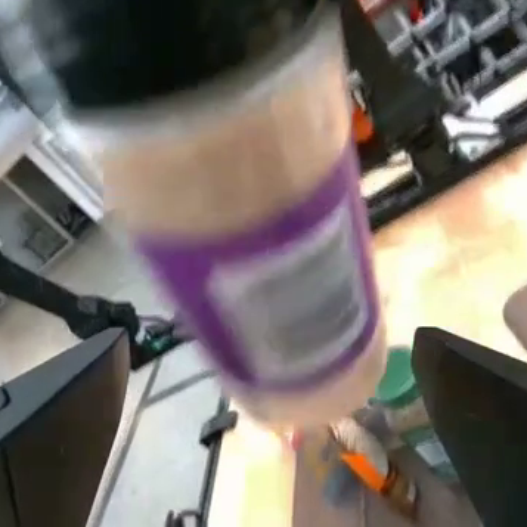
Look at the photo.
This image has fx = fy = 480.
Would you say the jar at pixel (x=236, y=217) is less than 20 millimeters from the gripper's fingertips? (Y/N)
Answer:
N
